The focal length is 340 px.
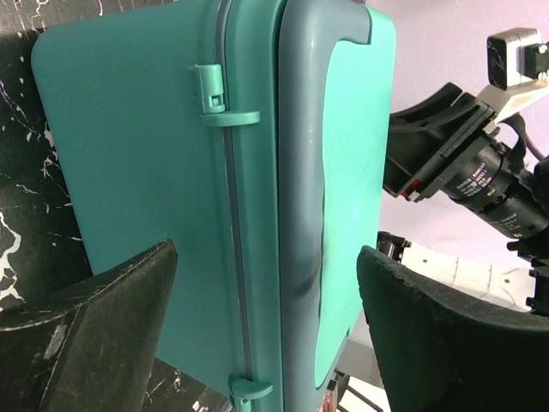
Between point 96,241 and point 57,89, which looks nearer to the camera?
point 57,89

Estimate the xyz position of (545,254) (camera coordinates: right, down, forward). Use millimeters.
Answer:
(260, 43, 312)

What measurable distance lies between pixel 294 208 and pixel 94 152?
10.3cm

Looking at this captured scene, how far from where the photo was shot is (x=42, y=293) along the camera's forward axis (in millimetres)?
195

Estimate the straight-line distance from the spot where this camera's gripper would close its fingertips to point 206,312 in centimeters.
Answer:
3.8

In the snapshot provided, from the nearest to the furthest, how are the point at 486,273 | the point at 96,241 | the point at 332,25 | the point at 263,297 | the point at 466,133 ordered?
the point at 332,25, the point at 263,297, the point at 96,241, the point at 466,133, the point at 486,273

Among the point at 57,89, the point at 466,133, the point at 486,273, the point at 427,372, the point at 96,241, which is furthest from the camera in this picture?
the point at 486,273

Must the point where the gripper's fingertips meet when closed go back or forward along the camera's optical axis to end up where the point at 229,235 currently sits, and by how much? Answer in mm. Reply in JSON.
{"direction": "back", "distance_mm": 24}

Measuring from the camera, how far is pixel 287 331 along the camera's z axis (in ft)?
0.43

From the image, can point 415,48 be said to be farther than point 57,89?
Yes

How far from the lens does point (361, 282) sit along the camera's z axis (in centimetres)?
14.0

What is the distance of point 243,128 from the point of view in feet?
0.35

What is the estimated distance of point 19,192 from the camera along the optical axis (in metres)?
0.18

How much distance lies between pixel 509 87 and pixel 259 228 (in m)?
0.27

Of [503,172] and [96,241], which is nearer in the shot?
[96,241]

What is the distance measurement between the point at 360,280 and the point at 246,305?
49 mm

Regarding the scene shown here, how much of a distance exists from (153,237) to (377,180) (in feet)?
0.44

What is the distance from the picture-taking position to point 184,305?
0.16m

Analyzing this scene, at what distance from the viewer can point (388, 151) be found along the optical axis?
0.972ft

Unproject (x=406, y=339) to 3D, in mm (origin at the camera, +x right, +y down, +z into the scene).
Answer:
(39, 37, 95)

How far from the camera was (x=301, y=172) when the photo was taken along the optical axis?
10.7 cm

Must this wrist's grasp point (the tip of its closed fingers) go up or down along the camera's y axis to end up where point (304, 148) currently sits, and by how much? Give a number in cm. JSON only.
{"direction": "up", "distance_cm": 3.7}

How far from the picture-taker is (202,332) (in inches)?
6.19

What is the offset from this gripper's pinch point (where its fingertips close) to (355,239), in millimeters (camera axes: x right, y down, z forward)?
(48, -3, 29)

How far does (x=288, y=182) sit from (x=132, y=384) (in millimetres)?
81

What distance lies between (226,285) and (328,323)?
56mm

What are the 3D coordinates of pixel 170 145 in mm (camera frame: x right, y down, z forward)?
(-37, -24, 127)
